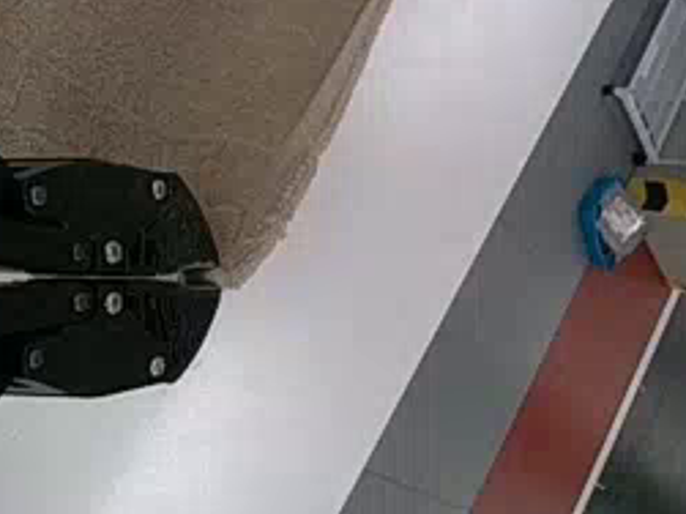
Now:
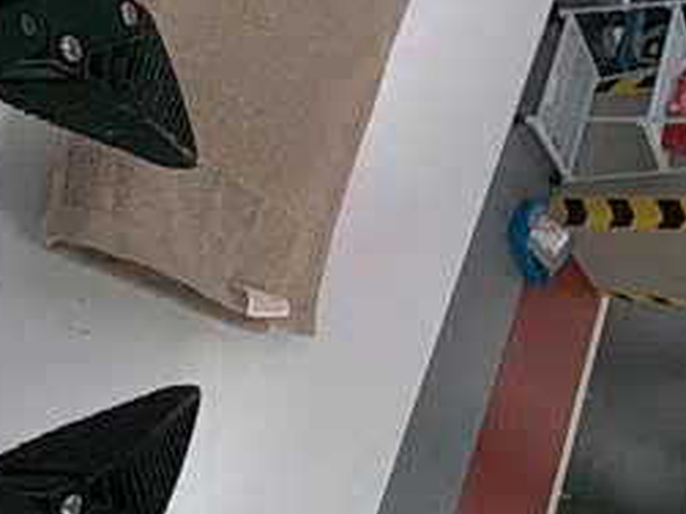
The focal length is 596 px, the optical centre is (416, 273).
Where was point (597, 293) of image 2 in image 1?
[667, 285]
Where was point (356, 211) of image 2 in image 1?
[340, 190]
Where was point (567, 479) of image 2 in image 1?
[605, 470]
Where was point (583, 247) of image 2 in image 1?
[658, 235]
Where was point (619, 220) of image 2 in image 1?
out of view
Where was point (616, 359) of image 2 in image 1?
[678, 355]
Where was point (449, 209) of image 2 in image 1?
[465, 194]
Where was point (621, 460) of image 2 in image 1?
[668, 458]
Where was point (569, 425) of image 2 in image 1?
[616, 416]
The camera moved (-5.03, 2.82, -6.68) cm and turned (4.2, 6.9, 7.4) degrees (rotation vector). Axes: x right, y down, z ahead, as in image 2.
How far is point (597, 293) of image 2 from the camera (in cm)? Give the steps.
Same point in image 1: (667, 285)
Lens distortion: small
Without the rotation = (667, 285) rotated by (-4.2, -6.9, -7.4) degrees = (589, 301)
Disparity in x = 589 − 597 = -8 px, too small to triangulate
Estimated depth ≈ 304.0 cm
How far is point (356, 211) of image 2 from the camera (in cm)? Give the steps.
Same point in image 1: (340, 190)
Lens distortion: small
Without the rotation = (340, 190) rotated by (-4.2, -6.9, -7.4) degrees = (259, 248)
Disparity in x = 259 − 356 = -97 px
Pixels from centre = 259 − 416 = -157 px
Depth = (focal length × move right − pixels from centre × move ahead) / disparity = (596 × (-5.03) − (-157) × (-6.68)) / (-97) = (-2997.88 − 1048.76) / (-97) = -4046.64 / (-97) = 41.7 cm
